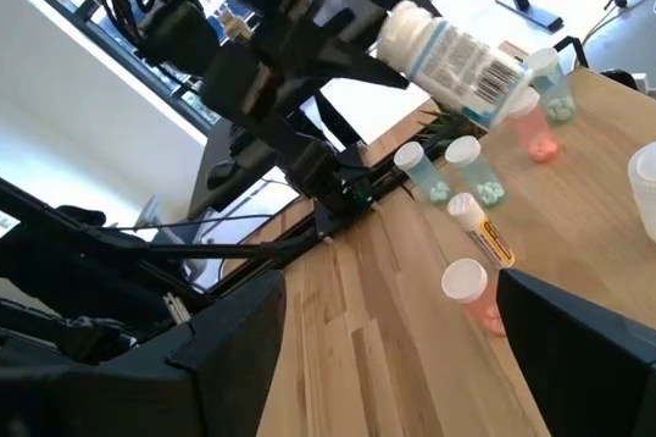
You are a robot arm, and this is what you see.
Question: To slide the cap @ 465,277 toward the centre of the photo, which side of it should you push on, left or right?
[A] left
[B] right
Answer: B

Question: Is the white bottle @ 470,76 neither left of the centre nor in the exact middle of the photo?
[A] no
[B] yes
Answer: B

Question: From the camera's view, which way, right or left, would the white bottle @ 470,76 need to slide to meet the gripper?
[A] left
[B] right
Answer: A

